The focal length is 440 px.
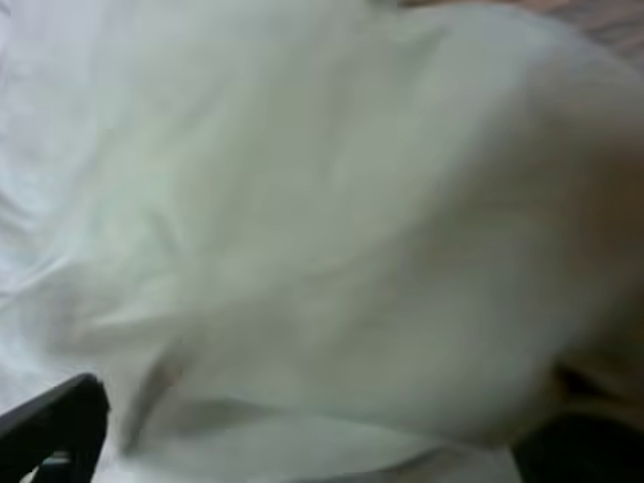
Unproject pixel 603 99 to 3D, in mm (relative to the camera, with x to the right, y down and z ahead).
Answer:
(55, -28, 86)

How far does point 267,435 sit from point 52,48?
160mm

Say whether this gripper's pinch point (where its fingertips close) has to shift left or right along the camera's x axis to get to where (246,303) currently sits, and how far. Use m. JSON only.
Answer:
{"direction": "left", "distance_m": 0.019}

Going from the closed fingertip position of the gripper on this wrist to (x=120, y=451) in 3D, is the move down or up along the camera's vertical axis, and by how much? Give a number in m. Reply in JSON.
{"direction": "down", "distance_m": 0.044}

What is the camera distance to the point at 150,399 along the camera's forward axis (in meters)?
0.150

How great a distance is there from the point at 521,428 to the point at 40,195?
0.184 metres

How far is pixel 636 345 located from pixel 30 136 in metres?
0.210

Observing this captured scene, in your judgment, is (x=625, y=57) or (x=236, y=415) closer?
(x=625, y=57)

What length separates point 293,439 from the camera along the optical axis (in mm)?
126

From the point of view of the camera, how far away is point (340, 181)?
0.373 feet

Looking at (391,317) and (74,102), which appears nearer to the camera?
(391,317)

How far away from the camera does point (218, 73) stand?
128mm

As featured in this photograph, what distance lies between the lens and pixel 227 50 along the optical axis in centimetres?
12.6

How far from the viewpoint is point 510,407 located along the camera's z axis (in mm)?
98

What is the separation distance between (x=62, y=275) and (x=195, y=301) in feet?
0.226

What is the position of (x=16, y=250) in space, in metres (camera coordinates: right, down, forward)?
(-0.132, 0.004, 0.182)

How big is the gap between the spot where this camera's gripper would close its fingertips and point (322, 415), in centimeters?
3.0

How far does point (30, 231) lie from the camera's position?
17.6cm

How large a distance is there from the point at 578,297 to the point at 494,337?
19 millimetres

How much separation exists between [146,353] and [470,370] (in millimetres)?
108

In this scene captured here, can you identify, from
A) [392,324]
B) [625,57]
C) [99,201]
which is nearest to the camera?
[625,57]

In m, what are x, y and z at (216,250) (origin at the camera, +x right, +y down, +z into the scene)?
(-0.033, 0.003, 0.134)

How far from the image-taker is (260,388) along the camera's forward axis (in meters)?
0.129

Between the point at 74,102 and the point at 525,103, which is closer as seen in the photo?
the point at 525,103

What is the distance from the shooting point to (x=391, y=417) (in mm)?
112

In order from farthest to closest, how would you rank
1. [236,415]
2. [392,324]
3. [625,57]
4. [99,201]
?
[99,201] → [236,415] → [392,324] → [625,57]

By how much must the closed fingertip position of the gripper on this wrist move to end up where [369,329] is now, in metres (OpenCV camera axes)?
(0.016, -0.012, 0.018)
